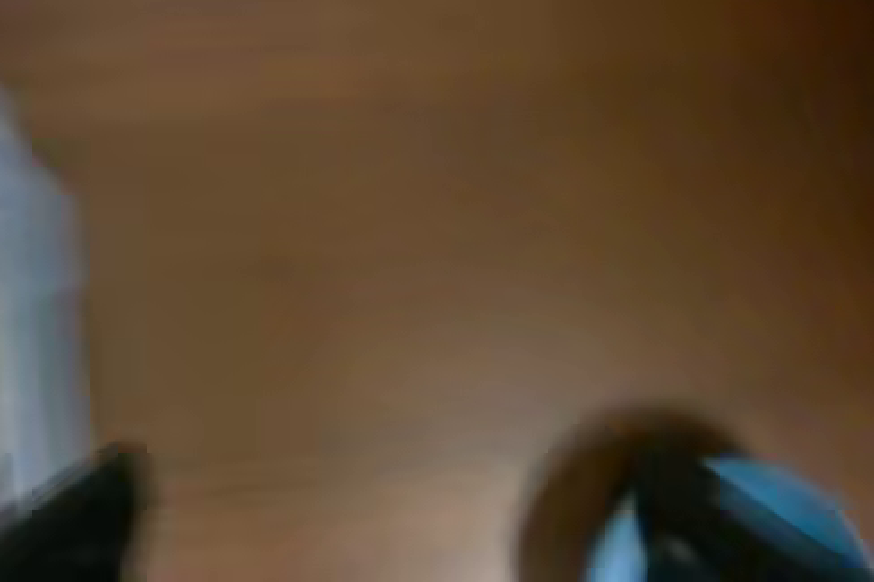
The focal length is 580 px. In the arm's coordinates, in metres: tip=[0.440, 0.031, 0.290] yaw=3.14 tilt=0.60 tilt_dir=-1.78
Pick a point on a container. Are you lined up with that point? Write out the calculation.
Container: pixel (0, 206)
Spot straight below the gripper: (310, 381)
Offset right in the picture: about -0.201 m
Offset up in the picture: about 0.110 m
Picture right, in the arm's axes = (cos(yaw), sin(yaw)) = (cos(3.14), sin(3.14)) = (-1.000, 0.002)
Picture up, in the arm's axes = (-sin(yaw), cos(yaw)) = (-0.002, -1.000)
Move = offset right * picture right + offset up * picture up = -0.201 * (-1.000, 0.002) + 0.110 * (-0.002, -1.000) = (0.201, -0.110) m
Goal = tip + move = (0.440, 0.031) + (0.201, -0.110) = (0.641, -0.079) m
Length of the move = sqrt(0.201^2 + (-0.110)^2) = 0.229 m
Lined up (within 0.02 m)? 0.229 >= 0.02, so no
